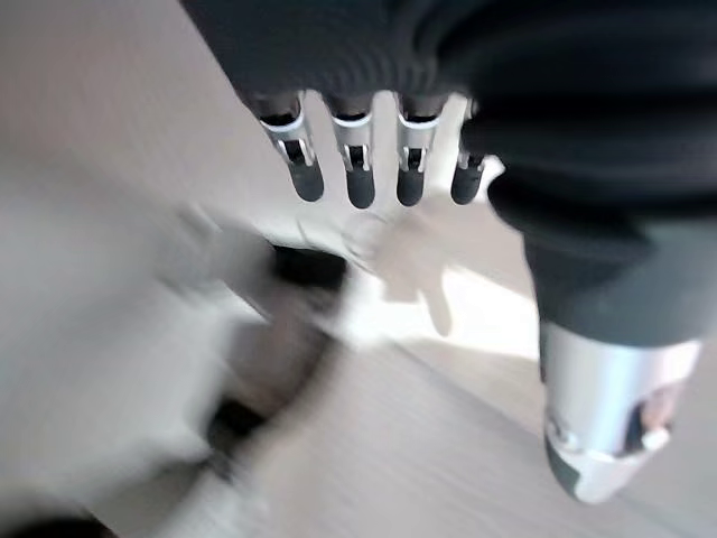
Q1. how far away is the point at (x=660, y=370) from the camera in this shot
A rough figure will do. Tell me briefly.
A1. 4 in from the camera.

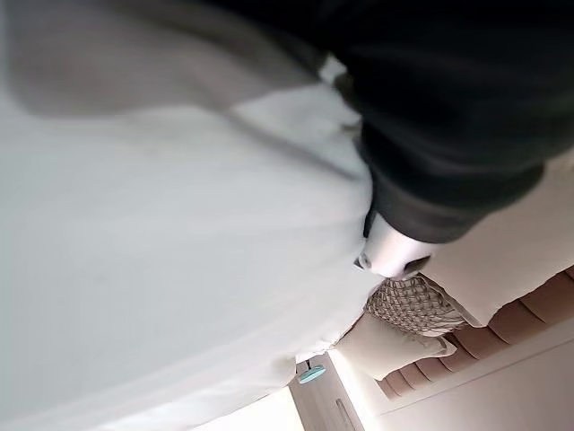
Q2. how far away is the point at (x=229, y=162) from the camera in this shot
A rough figure will do. Tell me briefly.
A2. 6 in from the camera.

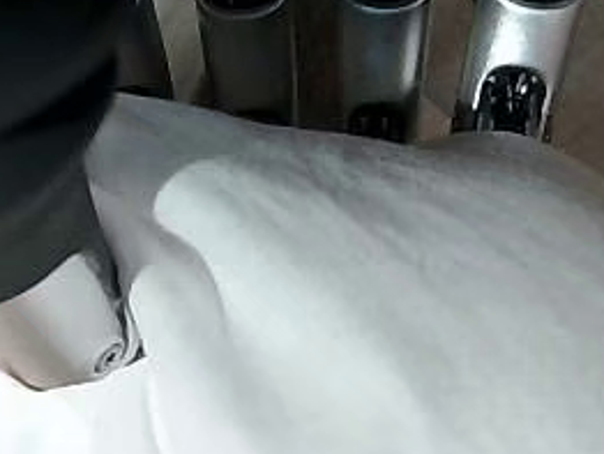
Q3. how far away is the point at (x=312, y=381) from the camera in this shot
A rough figure will do. Tell me briefly.
A3. 3 in from the camera.

